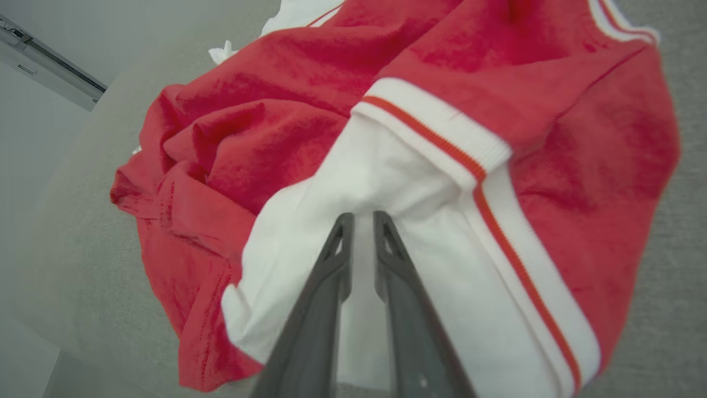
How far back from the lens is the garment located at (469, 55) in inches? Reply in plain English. The garment located at (469, 55) appears at a camera distance of 4.6 inches.
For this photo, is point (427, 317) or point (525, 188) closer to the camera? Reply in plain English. In the comparison between point (427, 317) and point (525, 188), the closer to the camera is point (427, 317).
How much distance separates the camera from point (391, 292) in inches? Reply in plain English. Measured from the camera, point (391, 292) is 2.7 inches away.
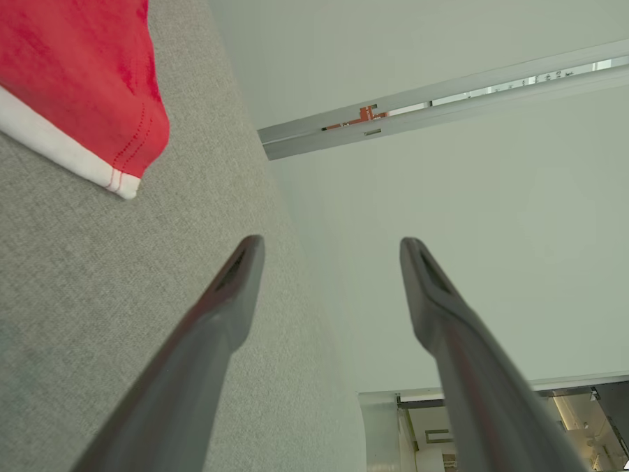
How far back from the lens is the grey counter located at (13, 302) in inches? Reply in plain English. The grey counter located at (13, 302) appears at a camera distance of 5.1 inches.
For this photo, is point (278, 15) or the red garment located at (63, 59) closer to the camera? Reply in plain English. In the comparison between point (278, 15) and the red garment located at (63, 59), the closer to the camera is the red garment located at (63, 59).
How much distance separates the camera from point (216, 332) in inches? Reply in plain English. Measured from the camera, point (216, 332) is 3.0 inches away.
